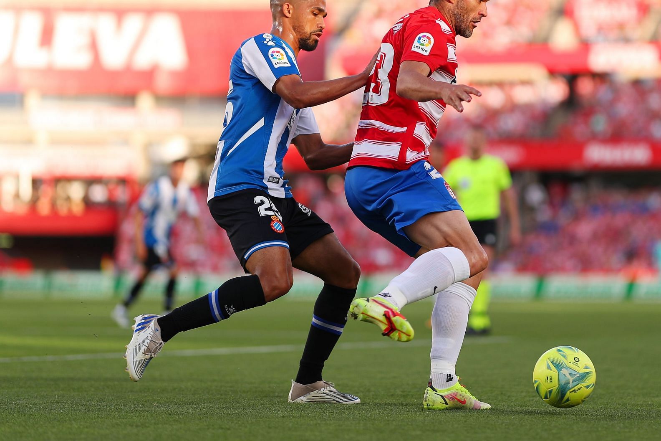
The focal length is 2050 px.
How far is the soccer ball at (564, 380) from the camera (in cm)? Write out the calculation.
Endpoints: (532, 376), (595, 376)
Real size ≈ 29.8 cm
Size in pixels = 595 - 532 = 63 px
Depth = focal length · real size / size in pixels = 2050 · 29.8 / 63 = 969.7 cm
